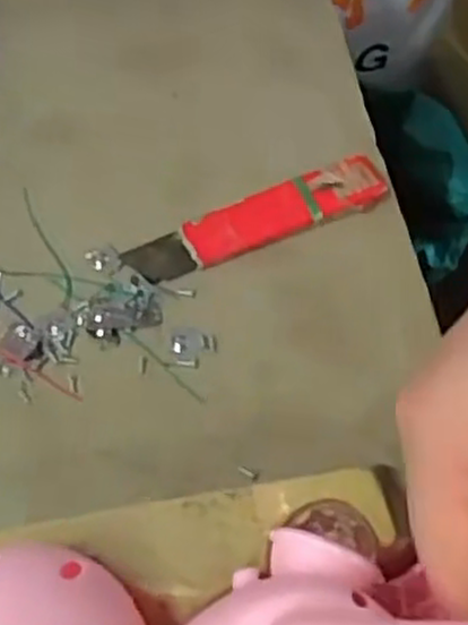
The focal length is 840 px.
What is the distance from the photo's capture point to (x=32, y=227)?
322 millimetres

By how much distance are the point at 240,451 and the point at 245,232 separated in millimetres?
85

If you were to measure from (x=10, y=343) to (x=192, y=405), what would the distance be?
0.069m

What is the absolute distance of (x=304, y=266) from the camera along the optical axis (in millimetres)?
319

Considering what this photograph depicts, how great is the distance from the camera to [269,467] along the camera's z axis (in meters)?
0.285

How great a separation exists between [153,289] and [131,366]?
32mm

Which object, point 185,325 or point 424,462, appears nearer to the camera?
point 424,462

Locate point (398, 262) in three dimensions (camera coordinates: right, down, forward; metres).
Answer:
(0.063, -0.020, 0.321)

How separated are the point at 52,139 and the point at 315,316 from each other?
0.445 feet

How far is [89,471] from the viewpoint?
0.914 ft

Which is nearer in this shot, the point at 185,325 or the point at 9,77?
the point at 185,325

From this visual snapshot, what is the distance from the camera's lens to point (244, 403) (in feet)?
0.969

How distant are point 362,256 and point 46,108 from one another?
151 mm

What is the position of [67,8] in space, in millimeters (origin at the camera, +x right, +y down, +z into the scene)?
(-79, -144, 386)

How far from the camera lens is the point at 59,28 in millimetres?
379

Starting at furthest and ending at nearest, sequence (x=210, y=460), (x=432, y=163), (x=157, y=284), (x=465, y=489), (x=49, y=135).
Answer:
(x=432, y=163), (x=49, y=135), (x=157, y=284), (x=210, y=460), (x=465, y=489)

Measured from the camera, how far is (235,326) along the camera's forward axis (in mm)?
308

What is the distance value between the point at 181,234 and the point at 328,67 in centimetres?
11.2

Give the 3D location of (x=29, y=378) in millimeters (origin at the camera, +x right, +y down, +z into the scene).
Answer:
(-70, 22, 295)

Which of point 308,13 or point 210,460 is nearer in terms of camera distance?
point 210,460

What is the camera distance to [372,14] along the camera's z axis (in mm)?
805

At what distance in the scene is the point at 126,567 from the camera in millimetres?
220

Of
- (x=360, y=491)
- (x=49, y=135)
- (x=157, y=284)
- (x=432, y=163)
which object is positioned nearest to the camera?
(x=360, y=491)
